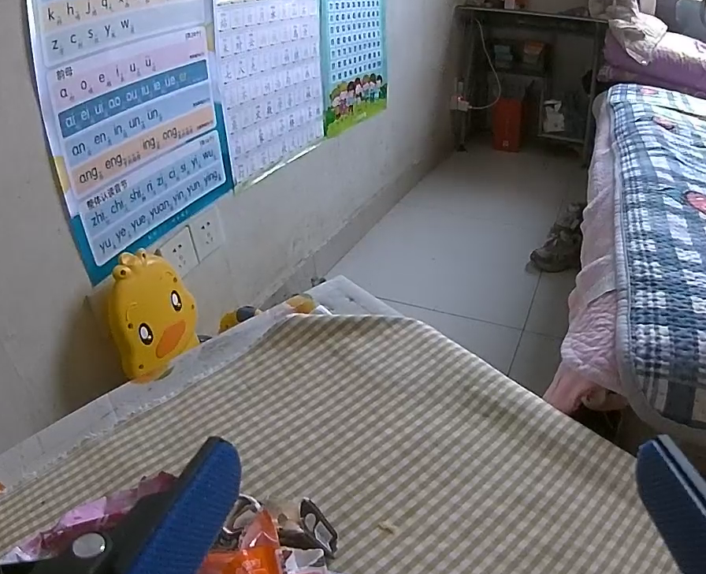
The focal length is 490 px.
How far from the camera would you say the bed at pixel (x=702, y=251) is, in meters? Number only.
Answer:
0.498
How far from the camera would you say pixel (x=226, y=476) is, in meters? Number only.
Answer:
0.101
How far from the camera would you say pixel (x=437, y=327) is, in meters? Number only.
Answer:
1.192
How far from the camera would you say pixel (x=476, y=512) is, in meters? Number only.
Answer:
0.310
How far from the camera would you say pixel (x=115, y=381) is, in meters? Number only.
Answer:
0.797
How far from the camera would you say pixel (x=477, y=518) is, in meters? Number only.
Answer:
0.305
